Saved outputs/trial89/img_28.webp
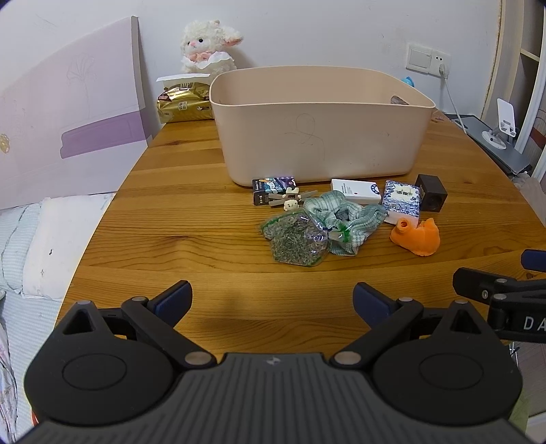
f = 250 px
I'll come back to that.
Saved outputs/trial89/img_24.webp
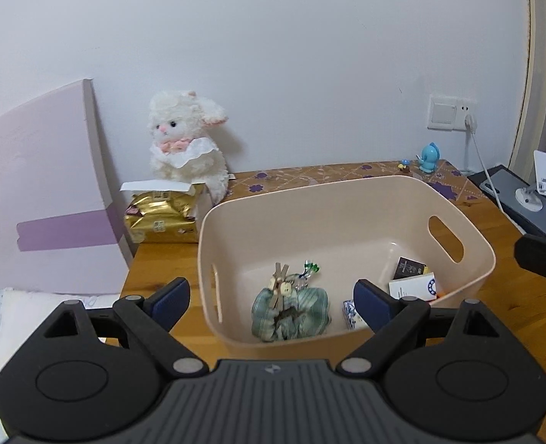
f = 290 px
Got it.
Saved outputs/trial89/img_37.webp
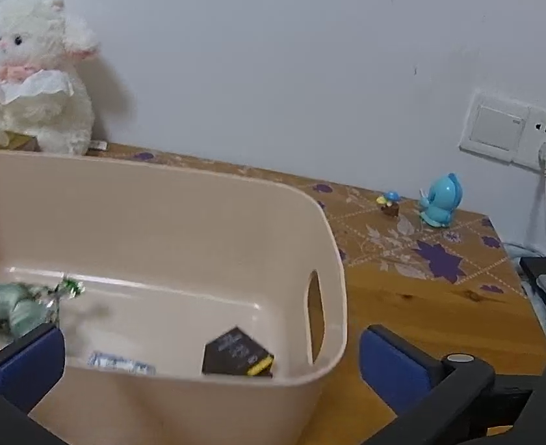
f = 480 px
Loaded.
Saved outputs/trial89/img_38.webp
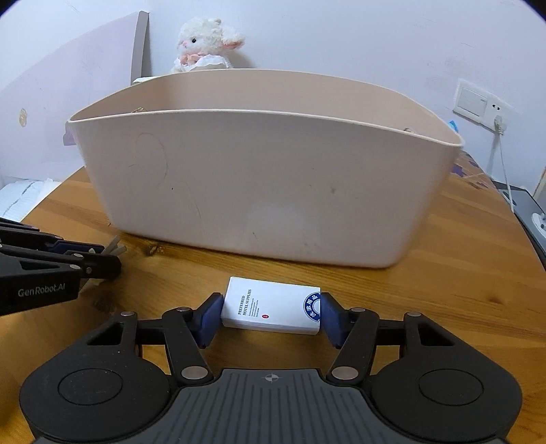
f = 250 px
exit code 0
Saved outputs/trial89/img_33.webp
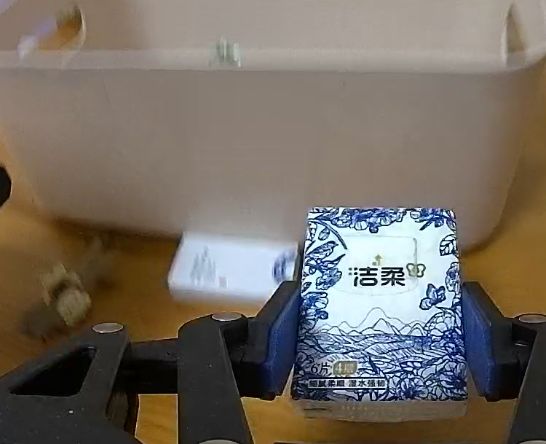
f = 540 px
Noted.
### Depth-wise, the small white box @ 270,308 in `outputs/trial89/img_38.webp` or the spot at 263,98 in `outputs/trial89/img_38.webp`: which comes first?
small white box @ 270,308 in `outputs/trial89/img_38.webp`

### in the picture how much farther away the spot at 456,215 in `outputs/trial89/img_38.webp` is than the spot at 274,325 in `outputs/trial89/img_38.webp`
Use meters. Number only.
0.127

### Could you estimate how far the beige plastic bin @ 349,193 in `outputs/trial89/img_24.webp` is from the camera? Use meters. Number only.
0.363

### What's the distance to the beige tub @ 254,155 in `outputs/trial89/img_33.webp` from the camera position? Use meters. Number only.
0.218

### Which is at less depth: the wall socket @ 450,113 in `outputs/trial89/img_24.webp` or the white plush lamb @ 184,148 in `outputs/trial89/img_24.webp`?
white plush lamb

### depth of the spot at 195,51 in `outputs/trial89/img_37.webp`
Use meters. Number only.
0.591

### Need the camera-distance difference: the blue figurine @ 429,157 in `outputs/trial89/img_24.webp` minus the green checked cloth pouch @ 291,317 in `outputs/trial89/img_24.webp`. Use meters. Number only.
0.285

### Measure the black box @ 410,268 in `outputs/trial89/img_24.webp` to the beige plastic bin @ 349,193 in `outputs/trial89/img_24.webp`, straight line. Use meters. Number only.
0.127

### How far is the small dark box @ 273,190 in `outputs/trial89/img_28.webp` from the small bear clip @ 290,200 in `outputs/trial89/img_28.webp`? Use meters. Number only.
0.022

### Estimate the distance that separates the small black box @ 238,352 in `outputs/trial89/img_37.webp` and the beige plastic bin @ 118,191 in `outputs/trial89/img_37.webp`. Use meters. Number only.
0.155

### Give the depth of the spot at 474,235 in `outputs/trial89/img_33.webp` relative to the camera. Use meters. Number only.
0.243

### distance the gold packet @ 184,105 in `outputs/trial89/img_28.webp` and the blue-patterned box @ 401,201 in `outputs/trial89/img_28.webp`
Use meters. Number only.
0.444

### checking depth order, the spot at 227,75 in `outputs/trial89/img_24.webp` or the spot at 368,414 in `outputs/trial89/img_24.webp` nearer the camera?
spot at 368,414 in `outputs/trial89/img_24.webp`

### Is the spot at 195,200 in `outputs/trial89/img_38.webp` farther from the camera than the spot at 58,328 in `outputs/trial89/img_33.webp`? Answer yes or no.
no

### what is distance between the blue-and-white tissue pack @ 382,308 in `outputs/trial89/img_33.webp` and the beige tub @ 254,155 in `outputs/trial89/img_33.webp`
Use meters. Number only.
0.108

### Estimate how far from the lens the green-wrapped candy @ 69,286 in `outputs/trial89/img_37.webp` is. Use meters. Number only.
0.324

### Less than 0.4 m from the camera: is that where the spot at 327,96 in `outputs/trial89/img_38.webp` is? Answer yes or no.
yes

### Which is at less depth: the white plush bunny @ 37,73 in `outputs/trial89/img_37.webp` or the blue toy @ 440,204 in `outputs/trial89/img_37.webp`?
white plush bunny

